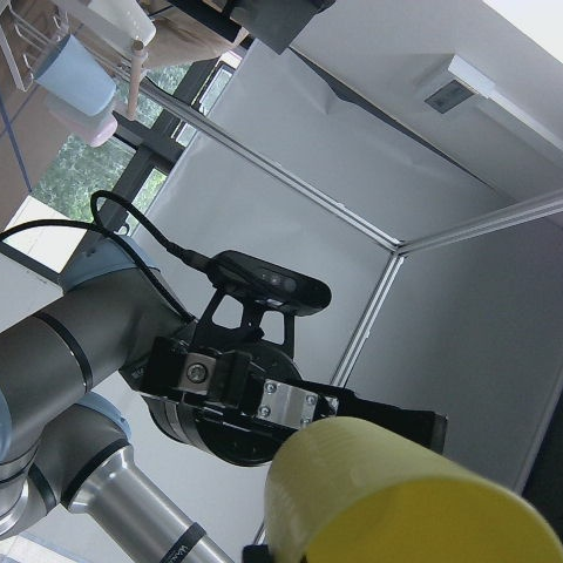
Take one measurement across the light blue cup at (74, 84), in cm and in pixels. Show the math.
Real size ≈ 6.5 cm
Opposite edges: (63, 100), (94, 58)
Apparent size = √((94 - 63)² + (100 - 58)²) = 52 px
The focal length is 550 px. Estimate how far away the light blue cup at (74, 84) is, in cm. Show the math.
Distance from the camera = focal length × real size / apparent size = 550 × 6.5 / 52 = 68.8 cm
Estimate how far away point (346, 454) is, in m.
0.157
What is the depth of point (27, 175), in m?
1.187
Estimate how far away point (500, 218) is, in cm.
113.3
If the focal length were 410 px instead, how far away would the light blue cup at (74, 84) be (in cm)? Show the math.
Distance from the camera = focal length × real size / apparent size = 410 × 6.5 / 52 = 51.2 cm
